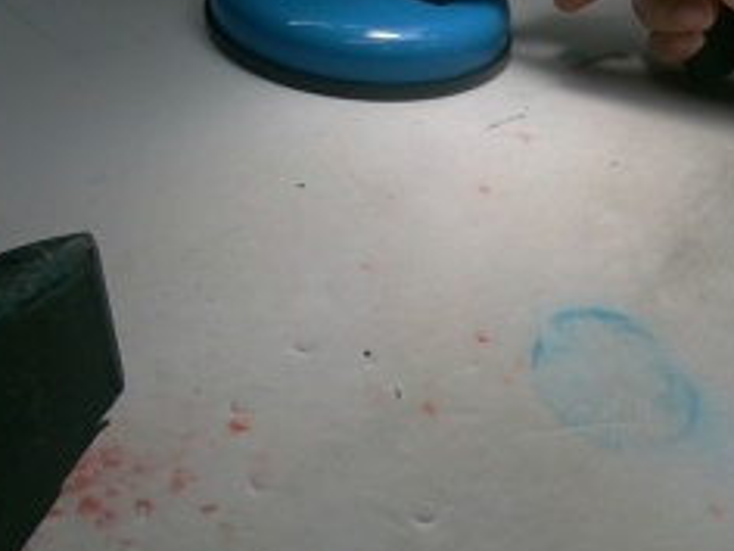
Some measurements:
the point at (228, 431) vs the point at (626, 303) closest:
The point at (228, 431)
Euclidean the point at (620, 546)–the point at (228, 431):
9 centimeters
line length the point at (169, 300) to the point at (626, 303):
13 centimeters
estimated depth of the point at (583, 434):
16 centimeters
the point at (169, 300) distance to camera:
18 centimeters
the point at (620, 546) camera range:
14 centimeters
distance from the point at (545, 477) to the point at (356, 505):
4 centimeters
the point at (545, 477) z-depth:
15 centimeters
